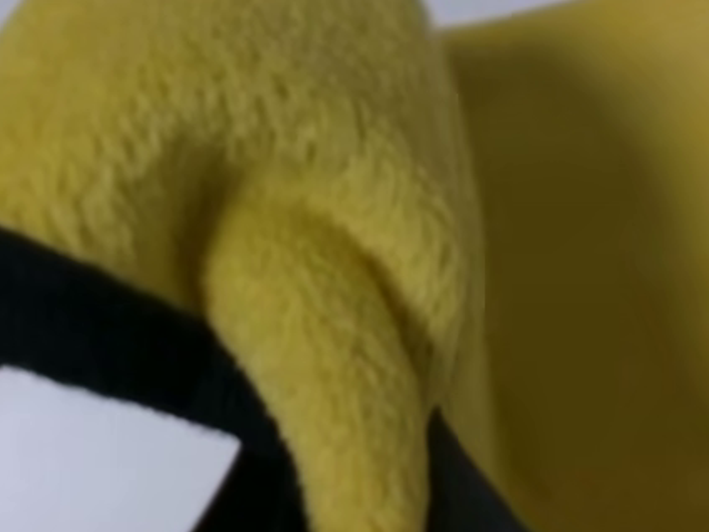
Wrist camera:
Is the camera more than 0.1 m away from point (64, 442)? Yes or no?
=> Yes
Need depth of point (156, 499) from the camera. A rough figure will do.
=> 0.24 m
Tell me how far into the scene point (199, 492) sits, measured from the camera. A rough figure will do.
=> 0.24 m
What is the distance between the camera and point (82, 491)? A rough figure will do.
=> 0.24 m
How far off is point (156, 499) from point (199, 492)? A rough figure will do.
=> 0.01 m
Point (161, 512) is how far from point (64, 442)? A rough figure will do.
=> 0.03 m
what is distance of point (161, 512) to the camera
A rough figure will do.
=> 0.24 m
